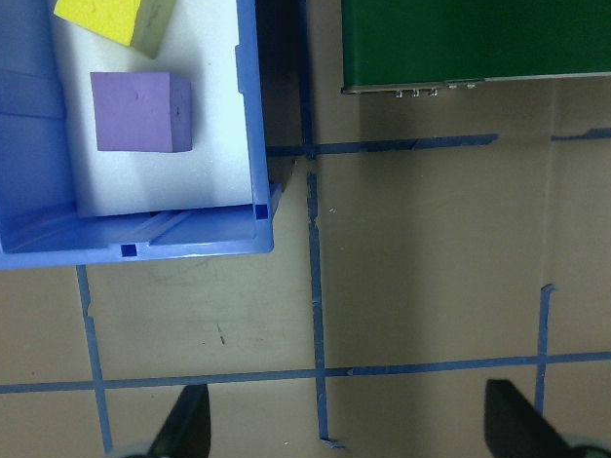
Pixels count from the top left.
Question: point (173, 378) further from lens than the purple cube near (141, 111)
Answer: Yes.

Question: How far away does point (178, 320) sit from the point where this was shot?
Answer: About 480 millimetres.

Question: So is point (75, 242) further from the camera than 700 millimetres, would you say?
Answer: No.

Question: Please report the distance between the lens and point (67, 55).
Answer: About 389 millimetres.

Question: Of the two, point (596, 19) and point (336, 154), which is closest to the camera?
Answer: Point (596, 19).

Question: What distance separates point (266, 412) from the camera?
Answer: About 501 millimetres.

